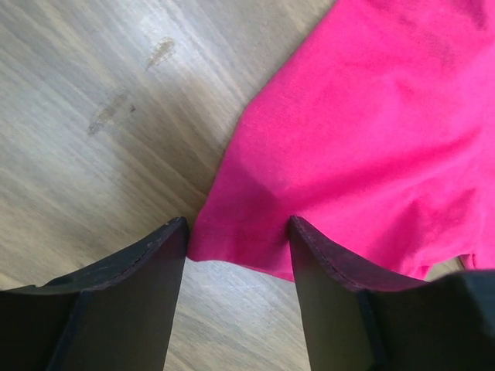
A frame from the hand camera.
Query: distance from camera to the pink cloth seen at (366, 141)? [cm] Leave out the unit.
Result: 15.5
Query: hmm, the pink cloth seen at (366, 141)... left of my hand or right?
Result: right
